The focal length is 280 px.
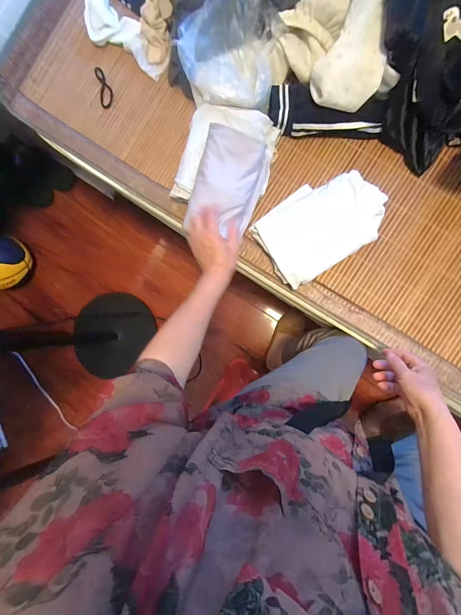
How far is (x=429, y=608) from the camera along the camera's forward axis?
0.213 m

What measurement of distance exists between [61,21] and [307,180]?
67.7 centimetres

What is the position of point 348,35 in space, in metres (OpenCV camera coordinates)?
(0.200, -0.461, 0.474)

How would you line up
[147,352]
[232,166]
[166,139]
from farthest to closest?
[166,139]
[232,166]
[147,352]

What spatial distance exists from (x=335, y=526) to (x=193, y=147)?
650 mm

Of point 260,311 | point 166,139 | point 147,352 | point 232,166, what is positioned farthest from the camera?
point 260,311

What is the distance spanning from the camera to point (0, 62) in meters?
0.613

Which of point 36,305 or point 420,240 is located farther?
point 36,305

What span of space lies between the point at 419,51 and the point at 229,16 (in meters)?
0.354

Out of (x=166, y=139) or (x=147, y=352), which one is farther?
(x=166, y=139)

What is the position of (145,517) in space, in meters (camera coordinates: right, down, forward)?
(-0.053, 0.130, 0.173)

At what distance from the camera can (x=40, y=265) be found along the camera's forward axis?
122.7 cm

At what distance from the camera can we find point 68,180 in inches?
45.79

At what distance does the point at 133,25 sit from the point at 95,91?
6.53 inches

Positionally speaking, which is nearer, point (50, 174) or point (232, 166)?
point (232, 166)

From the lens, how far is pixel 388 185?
0.586 metres

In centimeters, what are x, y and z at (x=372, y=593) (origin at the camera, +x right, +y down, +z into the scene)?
(9.9, 20.0, 19.5)

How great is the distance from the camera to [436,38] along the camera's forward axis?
1.527 ft

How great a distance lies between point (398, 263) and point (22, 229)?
1404mm

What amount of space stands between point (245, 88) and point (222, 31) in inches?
4.67

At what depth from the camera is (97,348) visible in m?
1.048

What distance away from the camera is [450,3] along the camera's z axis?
445 mm

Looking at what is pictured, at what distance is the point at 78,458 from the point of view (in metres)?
0.193
